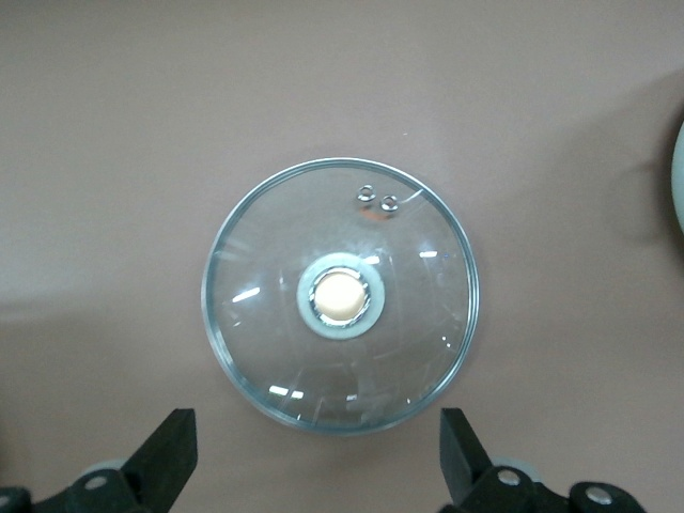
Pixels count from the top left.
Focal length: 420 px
[INFO] measured fingertip distance to the lid at (255, 288) (cm): 21.8
